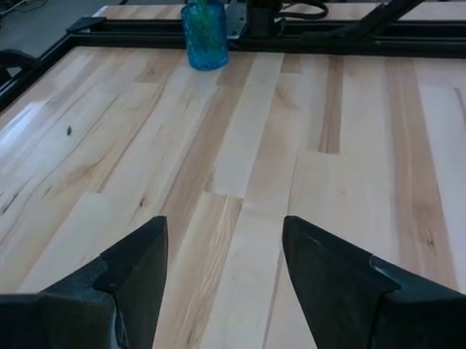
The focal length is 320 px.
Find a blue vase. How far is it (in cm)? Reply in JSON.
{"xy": [205, 20], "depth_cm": 44.7}
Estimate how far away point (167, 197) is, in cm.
33.5
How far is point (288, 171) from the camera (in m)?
0.34
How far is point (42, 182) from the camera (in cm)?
37.4
